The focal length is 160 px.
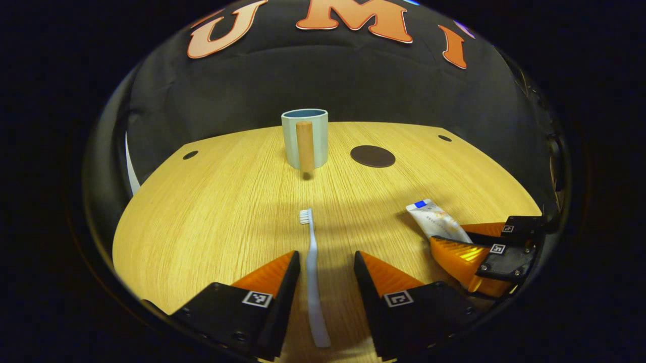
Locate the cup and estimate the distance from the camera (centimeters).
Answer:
(304,137), 22.6 centimeters

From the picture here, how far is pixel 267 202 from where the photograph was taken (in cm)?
23.2

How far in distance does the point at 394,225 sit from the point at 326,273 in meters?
0.112

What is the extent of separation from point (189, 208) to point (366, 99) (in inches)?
23.50

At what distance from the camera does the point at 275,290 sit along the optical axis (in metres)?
0.080

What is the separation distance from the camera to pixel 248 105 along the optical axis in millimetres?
434

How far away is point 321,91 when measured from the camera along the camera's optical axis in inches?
16.89

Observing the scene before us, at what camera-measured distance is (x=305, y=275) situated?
14.2cm

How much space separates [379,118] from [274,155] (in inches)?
16.45

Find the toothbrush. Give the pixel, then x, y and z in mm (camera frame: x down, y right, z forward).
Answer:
[312, 272], at (101, -11, 144)

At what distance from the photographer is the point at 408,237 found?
17.6cm

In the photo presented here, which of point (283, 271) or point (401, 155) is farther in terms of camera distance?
point (401, 155)

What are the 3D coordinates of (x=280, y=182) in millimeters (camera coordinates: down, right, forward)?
(-7, -73, 272)

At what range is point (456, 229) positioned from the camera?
0.451 ft

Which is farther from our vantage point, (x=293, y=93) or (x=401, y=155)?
(x=293, y=93)

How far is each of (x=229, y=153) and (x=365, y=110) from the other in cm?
46.2

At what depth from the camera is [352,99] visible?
0.458m

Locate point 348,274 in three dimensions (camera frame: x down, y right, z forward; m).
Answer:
(0.104, 0.027, 0.143)

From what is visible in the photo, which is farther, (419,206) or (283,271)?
(419,206)
